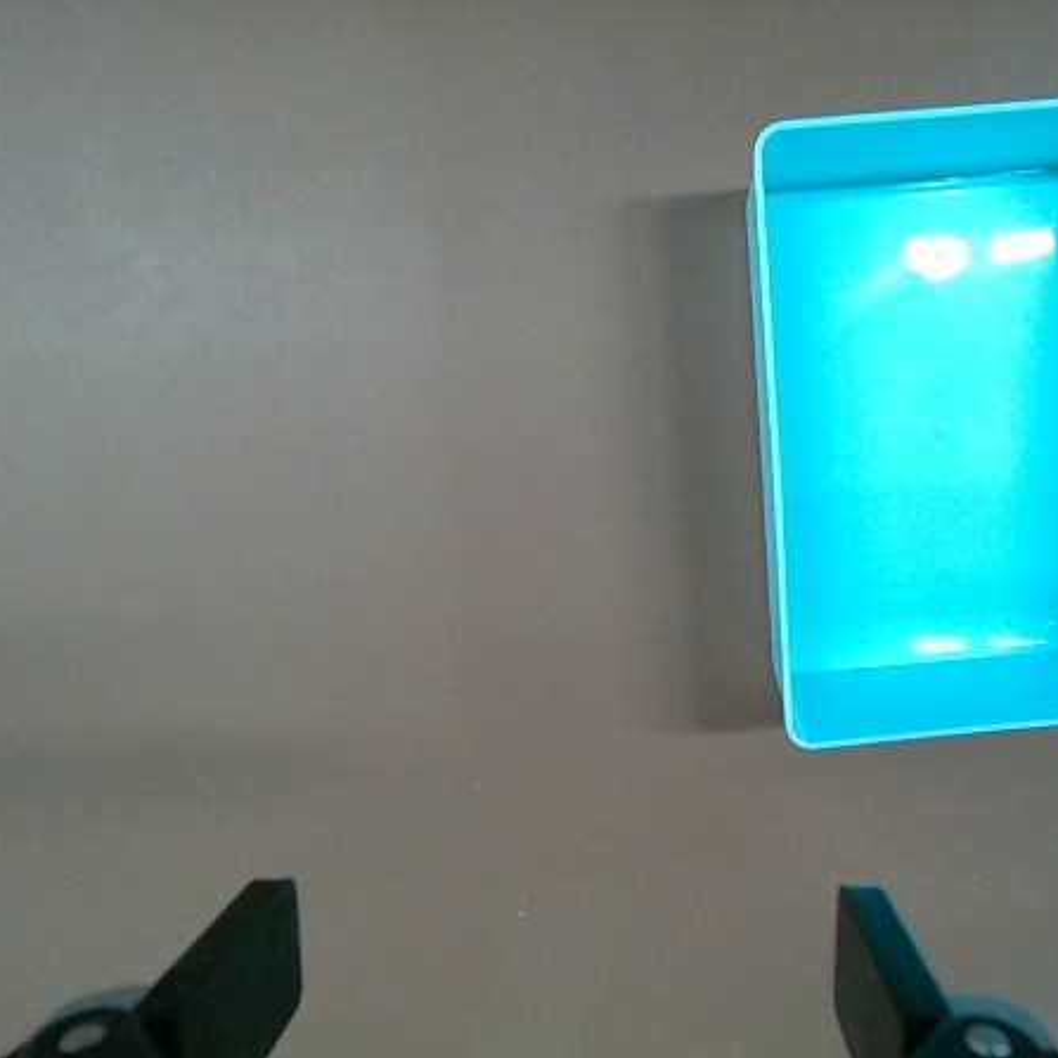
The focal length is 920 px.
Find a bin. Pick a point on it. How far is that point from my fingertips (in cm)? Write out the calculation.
Where the fingertips would meet: pixel (577, 905), depth ≈ 16.4 cm
Bin: pixel (988, 699), depth ≈ 53.3 cm
Forward = object depth − fingertip depth = 53.3 − 16.4 = 36.9 cm
Right of the fingertips ≈ 21.5 cm
Down from the fingertips ≈ 1.5 cm
Distance = √(forward² + right² + down²) = √(36.9² + 21.5² + 1.5²) = 42.7 cm
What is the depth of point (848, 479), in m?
0.57
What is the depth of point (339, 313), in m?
0.55
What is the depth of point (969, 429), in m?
0.57
